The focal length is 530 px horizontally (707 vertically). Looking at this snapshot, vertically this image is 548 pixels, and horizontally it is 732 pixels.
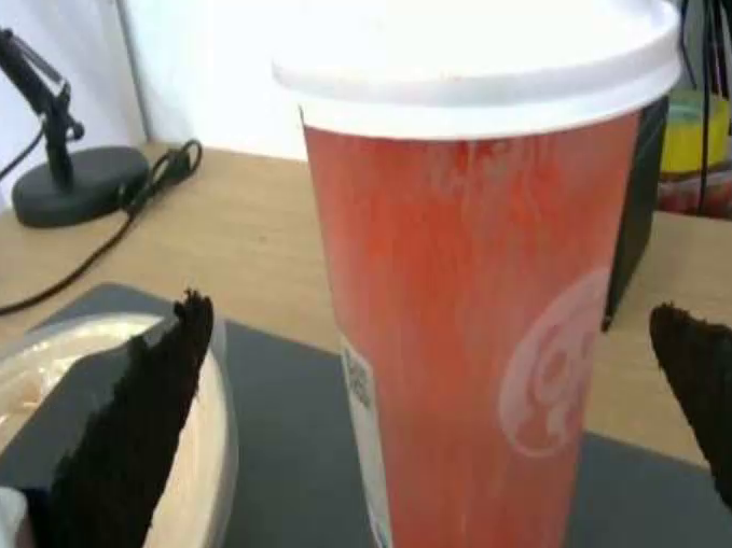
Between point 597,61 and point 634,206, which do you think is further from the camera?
point 634,206

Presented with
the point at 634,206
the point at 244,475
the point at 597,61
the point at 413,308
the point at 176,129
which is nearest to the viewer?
the point at 597,61

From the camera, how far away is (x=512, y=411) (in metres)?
0.112

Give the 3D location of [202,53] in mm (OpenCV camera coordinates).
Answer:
(-217, -220, 717)

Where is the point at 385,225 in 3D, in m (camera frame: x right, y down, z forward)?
(0.004, -0.007, 0.101)

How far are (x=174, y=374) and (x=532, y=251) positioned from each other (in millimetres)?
70

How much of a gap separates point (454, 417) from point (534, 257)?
32 millimetres

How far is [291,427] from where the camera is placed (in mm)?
306

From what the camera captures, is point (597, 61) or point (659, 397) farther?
point (659, 397)

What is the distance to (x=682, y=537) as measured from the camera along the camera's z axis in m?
0.229

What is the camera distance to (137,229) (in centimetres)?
55.5

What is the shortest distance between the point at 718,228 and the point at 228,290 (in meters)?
0.427

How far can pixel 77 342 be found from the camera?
0.262m

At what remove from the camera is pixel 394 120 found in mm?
85

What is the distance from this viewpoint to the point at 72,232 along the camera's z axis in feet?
1.852

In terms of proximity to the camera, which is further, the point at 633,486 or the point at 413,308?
the point at 633,486

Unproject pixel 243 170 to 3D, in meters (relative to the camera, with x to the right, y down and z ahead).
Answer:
(-0.149, -0.094, 0.653)

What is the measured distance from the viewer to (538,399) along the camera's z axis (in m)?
0.113

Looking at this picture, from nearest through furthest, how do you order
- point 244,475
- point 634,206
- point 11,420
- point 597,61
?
point 597,61
point 11,420
point 244,475
point 634,206

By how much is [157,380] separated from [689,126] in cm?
75.3

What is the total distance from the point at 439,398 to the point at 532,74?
0.181ft

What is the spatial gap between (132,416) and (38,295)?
0.437 meters

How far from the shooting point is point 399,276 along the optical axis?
0.104m
